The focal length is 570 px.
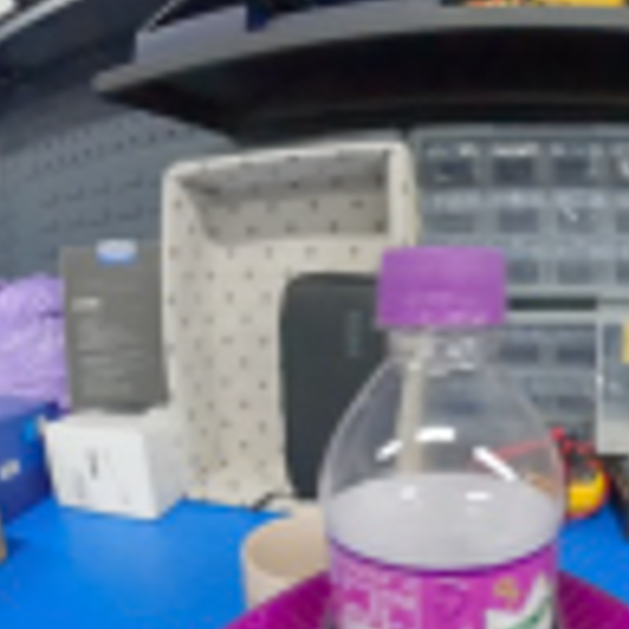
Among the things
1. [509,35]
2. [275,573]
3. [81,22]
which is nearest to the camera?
[275,573]

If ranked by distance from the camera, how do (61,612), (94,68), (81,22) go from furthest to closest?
(94,68)
(81,22)
(61,612)

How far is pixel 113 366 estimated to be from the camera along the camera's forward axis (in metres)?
0.64

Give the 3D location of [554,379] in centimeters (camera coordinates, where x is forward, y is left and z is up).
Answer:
(53.6, -24.1, -6.5)

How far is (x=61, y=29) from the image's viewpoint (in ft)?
2.60

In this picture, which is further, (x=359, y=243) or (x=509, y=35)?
(x=359, y=243)

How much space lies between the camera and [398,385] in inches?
4.63

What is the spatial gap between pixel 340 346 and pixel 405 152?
0.19m

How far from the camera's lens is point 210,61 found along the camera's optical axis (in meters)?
0.50

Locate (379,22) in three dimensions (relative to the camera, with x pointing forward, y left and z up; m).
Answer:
(0.439, -0.044, 0.250)

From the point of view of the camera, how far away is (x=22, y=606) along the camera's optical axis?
1.179 feet

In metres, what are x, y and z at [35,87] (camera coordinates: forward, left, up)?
(0.981, 0.592, 0.457)

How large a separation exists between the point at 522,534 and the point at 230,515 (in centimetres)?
49.1

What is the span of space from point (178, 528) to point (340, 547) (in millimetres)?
454

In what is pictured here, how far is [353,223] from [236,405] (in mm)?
243

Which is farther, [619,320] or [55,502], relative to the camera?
[55,502]

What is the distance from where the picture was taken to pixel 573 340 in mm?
525

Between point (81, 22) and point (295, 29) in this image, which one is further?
point (81, 22)

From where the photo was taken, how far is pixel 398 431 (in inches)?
4.39

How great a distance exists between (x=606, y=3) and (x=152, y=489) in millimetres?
637

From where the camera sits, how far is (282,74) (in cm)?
56.7

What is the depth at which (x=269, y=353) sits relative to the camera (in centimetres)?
62.3

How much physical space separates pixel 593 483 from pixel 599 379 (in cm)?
9.7
